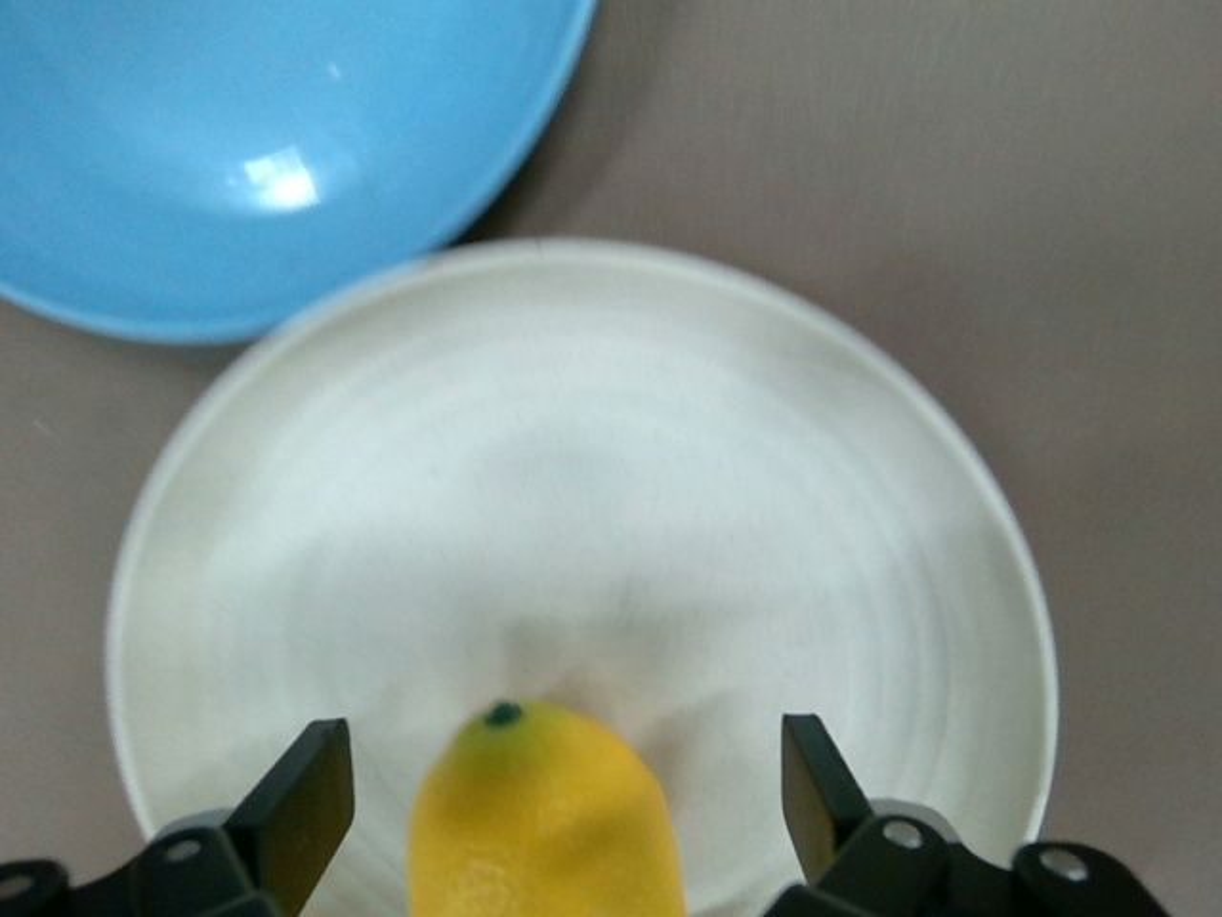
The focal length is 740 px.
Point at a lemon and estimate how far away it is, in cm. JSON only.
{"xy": [541, 820], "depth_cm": 15.1}
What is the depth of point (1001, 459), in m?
0.192
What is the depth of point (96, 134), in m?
0.192
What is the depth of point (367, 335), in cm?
18.1
